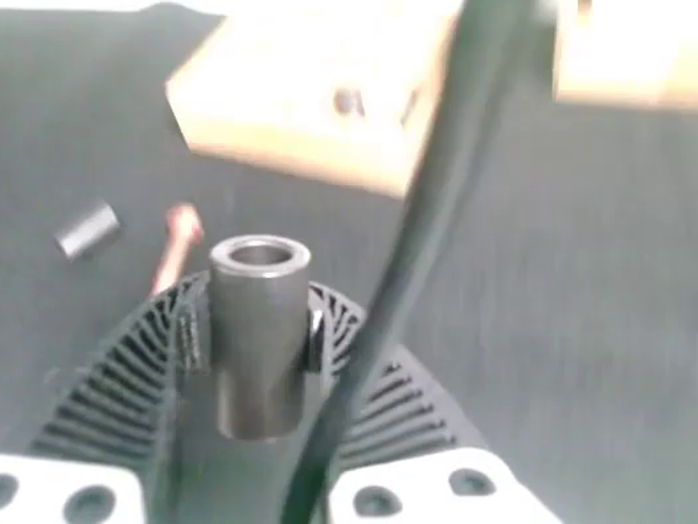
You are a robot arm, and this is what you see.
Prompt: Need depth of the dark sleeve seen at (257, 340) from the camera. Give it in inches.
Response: ~4.4 in

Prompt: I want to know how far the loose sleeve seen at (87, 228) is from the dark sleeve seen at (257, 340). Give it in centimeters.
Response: ~27.5 cm

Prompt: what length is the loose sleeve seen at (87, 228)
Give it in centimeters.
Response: ~3.7 cm

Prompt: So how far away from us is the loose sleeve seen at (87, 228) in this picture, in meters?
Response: ~0.359 m

